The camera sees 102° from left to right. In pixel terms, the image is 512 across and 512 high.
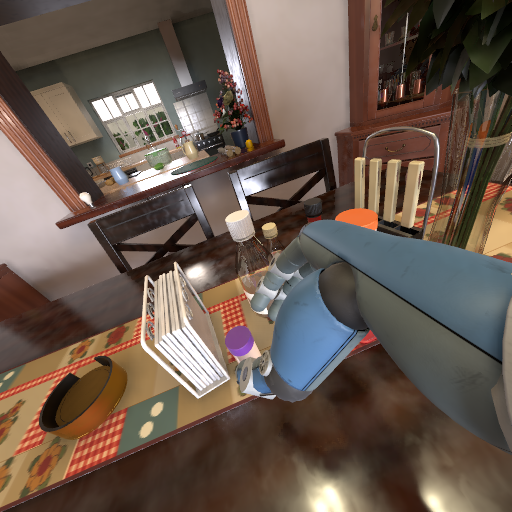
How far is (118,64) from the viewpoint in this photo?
3505 millimetres

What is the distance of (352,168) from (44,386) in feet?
5.889

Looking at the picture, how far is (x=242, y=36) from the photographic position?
3.600ft

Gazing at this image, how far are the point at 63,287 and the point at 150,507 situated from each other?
71.33 inches

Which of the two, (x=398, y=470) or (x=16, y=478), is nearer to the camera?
(x=398, y=470)

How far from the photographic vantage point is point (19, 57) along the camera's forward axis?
293.9 centimetres

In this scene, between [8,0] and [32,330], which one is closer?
[32,330]

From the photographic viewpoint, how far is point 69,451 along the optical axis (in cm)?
30.7

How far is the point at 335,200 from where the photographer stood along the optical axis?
0.721 m

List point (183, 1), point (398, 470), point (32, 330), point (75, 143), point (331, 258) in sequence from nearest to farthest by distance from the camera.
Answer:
point (331, 258), point (398, 470), point (32, 330), point (183, 1), point (75, 143)

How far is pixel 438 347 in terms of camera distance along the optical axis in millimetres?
63

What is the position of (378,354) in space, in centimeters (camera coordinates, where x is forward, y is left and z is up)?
(29.7, -17.7, -14.3)

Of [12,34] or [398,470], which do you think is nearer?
[398,470]

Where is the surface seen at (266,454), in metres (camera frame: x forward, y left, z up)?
(0.245, -0.013, -0.237)

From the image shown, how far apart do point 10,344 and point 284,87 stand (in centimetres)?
170.6

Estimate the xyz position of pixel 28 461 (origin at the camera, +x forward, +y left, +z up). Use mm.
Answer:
(312, 346, -312)

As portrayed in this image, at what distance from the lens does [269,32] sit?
3.711ft

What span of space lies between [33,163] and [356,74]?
6.394 feet

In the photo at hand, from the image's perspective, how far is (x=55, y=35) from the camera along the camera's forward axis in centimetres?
274.8

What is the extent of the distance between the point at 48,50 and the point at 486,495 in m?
5.379

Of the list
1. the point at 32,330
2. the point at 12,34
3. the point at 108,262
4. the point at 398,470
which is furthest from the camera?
the point at 12,34

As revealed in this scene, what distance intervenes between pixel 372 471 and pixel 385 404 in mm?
68

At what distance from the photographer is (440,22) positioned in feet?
0.682
